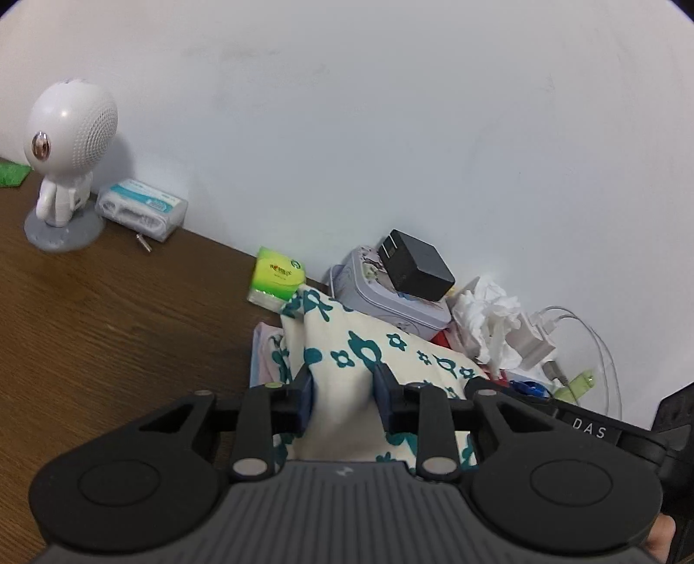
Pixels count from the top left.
Q: Which is closer: the spot at column 199, row 167, the spot at column 405, row 88? Answer in a sentence.
A: Of the spot at column 199, row 167 and the spot at column 405, row 88, the shallower in depth is the spot at column 405, row 88.
Q: Which is closer: the spot at column 235, row 90, the spot at column 335, row 280? Answer in a sentence.
A: Of the spot at column 235, row 90 and the spot at column 335, row 280, the shallower in depth is the spot at column 235, row 90.
Q: Which is closer: the spot at column 576, row 383, the spot at column 142, row 93? Answer in a sentence.
A: Of the spot at column 576, row 383 and the spot at column 142, row 93, the shallower in depth is the spot at column 142, row 93.
Q: Distance of the spot at column 201, row 43 from the lens (cm)? A rough figure will do. Answer in a sentence.
A: The distance between the lens and the spot at column 201, row 43 is 20 cm.
Q: If you measured straight from the spot at column 335, row 280 to the spot at column 142, row 93 with a ruler, what would you get (cm)? A rough figure will do. Answer in a sentence.
A: The segment joining the spot at column 335, row 280 and the spot at column 142, row 93 has a length of 27 cm.
Q: dist the spot at column 405, row 88 to the spot at column 201, row 43 (cm)? A rough figure will do. Answer in a sentence.
A: The distance from the spot at column 405, row 88 to the spot at column 201, row 43 is 19 cm.
